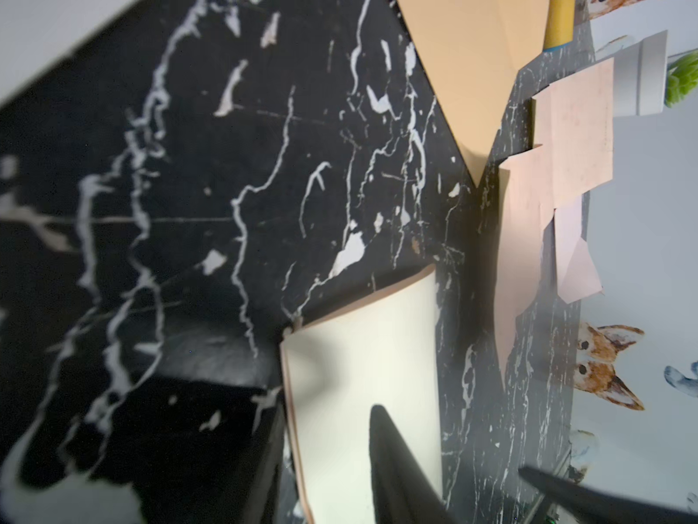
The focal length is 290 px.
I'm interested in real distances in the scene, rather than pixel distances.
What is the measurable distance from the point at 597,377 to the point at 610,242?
26.2 centimetres

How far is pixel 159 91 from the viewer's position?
2.53 inches

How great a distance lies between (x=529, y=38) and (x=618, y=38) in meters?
0.546

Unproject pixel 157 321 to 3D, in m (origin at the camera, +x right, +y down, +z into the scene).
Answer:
(-0.047, 0.013, 0.068)

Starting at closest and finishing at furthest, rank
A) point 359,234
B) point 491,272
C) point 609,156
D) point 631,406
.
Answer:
point 359,234
point 491,272
point 609,156
point 631,406

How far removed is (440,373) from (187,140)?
0.172 meters

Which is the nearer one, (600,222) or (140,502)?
(140,502)

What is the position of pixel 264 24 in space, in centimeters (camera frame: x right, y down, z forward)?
(-2.5, -6.5, 8.2)

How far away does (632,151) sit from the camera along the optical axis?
64.7 centimetres

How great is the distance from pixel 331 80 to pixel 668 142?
0.824m

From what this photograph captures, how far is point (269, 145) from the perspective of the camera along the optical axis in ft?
0.283

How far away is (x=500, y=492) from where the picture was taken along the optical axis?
0.971 ft

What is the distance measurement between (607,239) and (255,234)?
31.64 inches

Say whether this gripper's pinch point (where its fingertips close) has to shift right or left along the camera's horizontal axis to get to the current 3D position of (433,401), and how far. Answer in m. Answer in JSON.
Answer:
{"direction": "right", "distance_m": 0.056}

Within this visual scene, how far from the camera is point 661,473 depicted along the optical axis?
0.571 meters

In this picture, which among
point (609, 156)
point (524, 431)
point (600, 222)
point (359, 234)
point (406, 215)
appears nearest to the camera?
point (359, 234)

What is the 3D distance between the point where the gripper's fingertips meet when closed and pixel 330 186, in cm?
7.5

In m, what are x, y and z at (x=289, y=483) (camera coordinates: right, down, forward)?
(-0.021, 0.072, 0.102)

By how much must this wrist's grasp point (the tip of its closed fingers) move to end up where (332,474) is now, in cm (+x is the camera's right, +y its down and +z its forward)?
(0.0, 3.0, 2.0)

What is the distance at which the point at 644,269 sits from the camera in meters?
0.614

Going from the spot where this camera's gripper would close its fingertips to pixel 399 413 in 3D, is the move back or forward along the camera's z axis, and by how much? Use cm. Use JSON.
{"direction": "forward", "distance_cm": 5.4}

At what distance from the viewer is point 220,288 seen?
0.079 metres

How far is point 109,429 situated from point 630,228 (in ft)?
2.781

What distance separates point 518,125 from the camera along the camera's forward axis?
0.255 metres

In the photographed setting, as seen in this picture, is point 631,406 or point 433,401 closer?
point 433,401

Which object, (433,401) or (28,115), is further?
(433,401)

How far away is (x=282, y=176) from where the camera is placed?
0.090m
